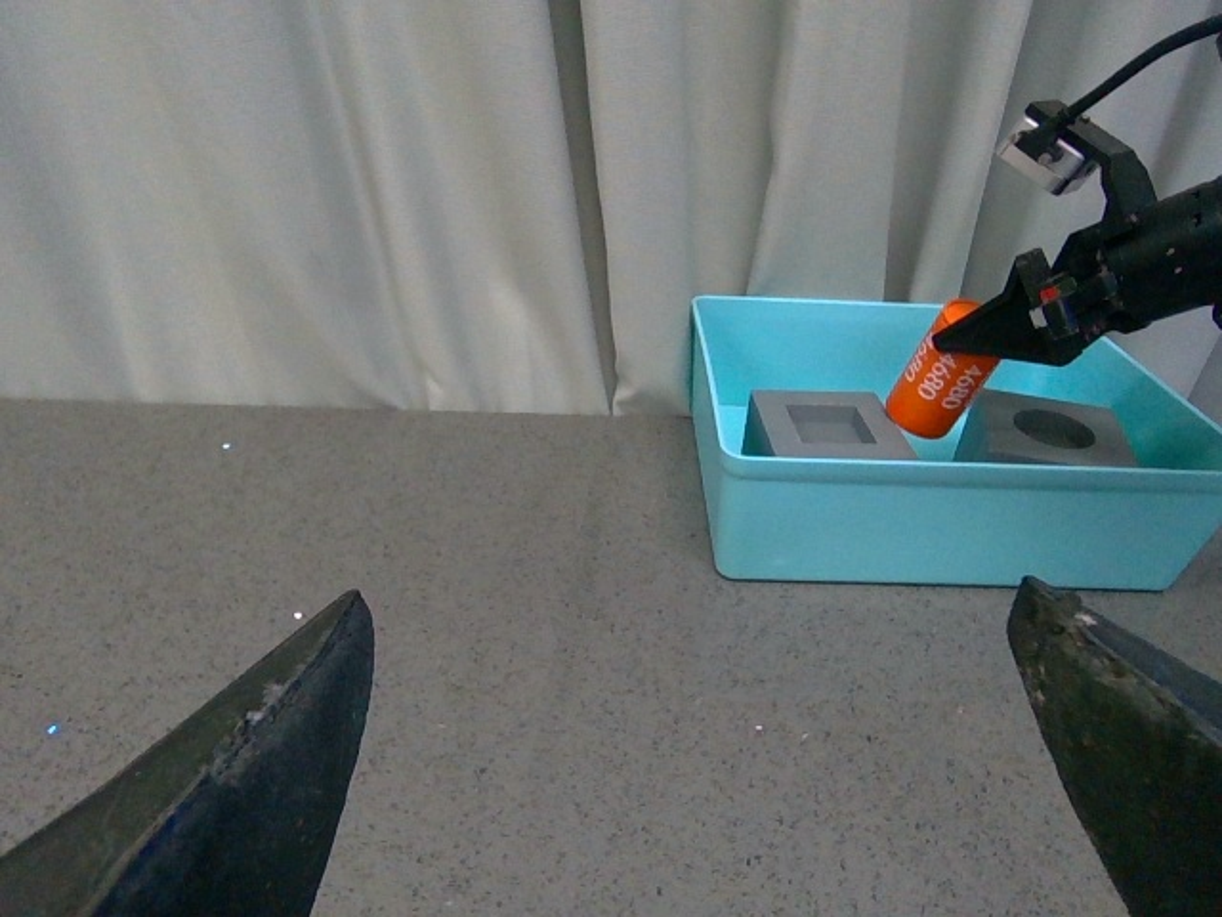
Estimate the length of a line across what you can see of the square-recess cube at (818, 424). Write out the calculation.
Physical span ≈ 9.5 cm
Edge pixels: (747, 423), (896, 426)
Apparent span = √((896 - 747)² + (426 - 423)²) = 149 px
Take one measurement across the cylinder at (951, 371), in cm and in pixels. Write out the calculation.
Physical span ≈ 4.4 cm
Edge pixels: (917, 351), (979, 389)
Apparent span = √((979 - 917)² + (389 - 351)²) = 73 px
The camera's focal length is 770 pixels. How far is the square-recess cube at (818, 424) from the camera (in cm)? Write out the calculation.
Distance = focal length × physical span / apparent span = 770 × 9.5 / 149 = 49.1 cm
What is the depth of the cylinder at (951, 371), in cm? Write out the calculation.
Distance = focal length × physical span / apparent span = 770 × 4.4 / 73 = 46.4 cm
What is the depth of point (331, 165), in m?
0.55
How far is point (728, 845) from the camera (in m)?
0.34
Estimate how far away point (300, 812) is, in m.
0.08
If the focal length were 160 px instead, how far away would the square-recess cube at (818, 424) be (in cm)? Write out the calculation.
Distance = focal length × physical span / apparent span = 160 × 9.5 / 149 = 10.2 cm
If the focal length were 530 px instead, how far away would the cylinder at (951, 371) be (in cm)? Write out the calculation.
Distance = focal length × physical span / apparent span = 530 × 4.4 / 73 = 31.9 cm
